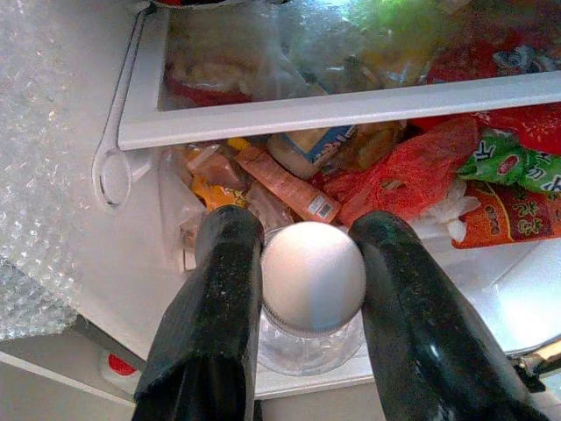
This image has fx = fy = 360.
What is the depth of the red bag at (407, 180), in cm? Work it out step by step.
Actual size ≈ 18.3 cm
Opposite edges: (338, 216), (476, 145)
Size in the image = √((476 - 338)² + (216 - 145)²) = 155 px
Depth = focal length × actual size / size in the image = 360 × 18.3 / 155 = 42.5 cm
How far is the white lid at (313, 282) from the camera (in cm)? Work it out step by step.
Actual size ≈ 2.7 cm
Opposite edges: (310, 221), (317, 334)
Size in the image = √((317 - 310)² + (334 - 221)²) = 113 px
Depth = focal length × actual size / size in the image = 360 × 2.7 / 113 = 8.6 cm
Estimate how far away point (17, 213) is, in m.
0.173
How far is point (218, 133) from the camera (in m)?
0.301
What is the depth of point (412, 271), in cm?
6.9
